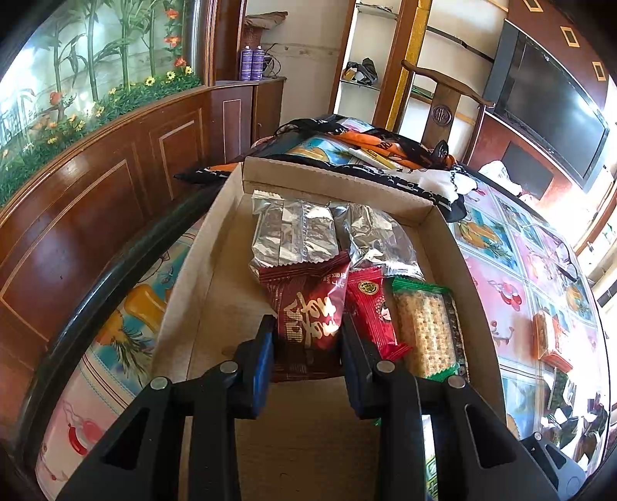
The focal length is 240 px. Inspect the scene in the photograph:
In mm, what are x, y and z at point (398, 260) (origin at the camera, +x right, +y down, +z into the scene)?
(71, 1, 175)

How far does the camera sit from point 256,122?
1.202 metres

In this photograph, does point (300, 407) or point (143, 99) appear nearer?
point (300, 407)

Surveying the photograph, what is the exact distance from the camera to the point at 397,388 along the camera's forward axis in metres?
0.066

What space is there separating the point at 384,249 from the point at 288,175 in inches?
4.29

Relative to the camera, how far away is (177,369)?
0.106 m

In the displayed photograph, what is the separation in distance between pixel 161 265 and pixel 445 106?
1.133m

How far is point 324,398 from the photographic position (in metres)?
0.122

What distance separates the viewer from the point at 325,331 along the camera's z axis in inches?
4.13

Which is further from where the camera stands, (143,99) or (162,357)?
(143,99)

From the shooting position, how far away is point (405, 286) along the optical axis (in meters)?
0.165

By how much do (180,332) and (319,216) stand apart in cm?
13.0

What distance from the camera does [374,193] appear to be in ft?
0.712

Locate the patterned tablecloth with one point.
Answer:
(513, 269)

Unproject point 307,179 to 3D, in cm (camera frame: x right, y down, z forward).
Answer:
(0.0, -7.4, 21.1)

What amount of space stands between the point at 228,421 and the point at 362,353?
0.187 ft

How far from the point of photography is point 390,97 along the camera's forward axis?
1.040 meters

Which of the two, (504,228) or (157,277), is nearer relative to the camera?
(157,277)
